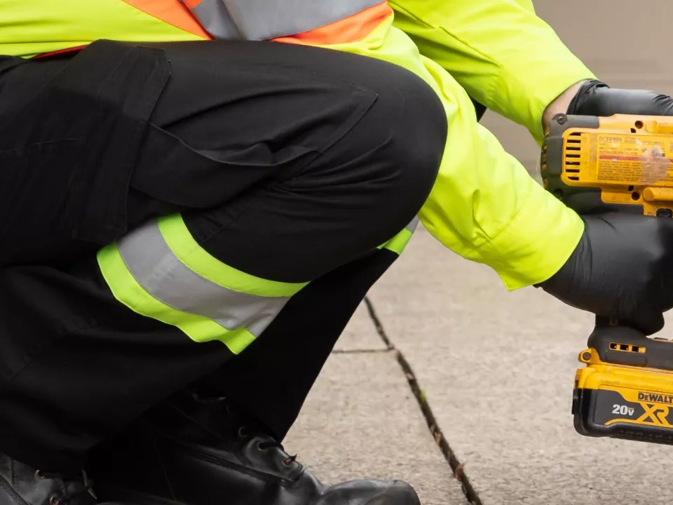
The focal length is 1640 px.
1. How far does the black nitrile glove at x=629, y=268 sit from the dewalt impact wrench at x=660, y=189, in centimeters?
7.9 cm.
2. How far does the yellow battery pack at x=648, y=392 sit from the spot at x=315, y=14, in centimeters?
38.3 cm.
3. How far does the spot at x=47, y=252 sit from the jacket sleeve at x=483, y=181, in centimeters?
30.9 cm.
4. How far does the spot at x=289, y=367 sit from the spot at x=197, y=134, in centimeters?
27.4 cm.
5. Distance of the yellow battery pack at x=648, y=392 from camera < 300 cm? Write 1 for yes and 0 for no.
1
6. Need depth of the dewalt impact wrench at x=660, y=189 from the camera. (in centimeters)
125.3 cm.
